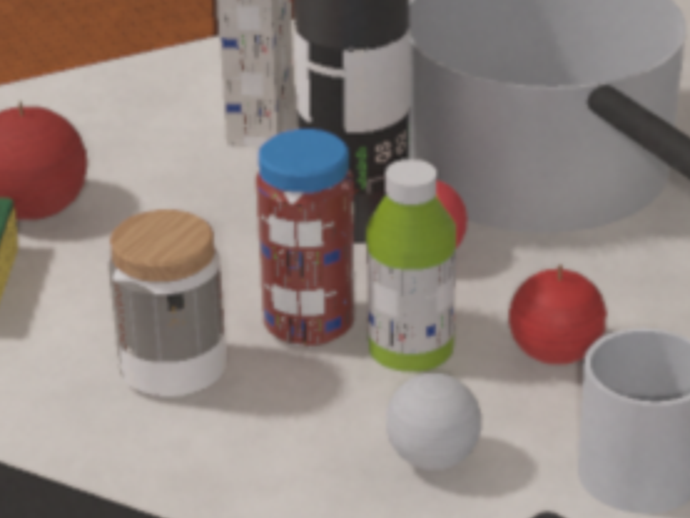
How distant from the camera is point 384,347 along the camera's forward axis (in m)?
1.237

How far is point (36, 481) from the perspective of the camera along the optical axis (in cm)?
113.9

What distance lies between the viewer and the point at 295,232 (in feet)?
3.973

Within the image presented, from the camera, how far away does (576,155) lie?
133.8cm
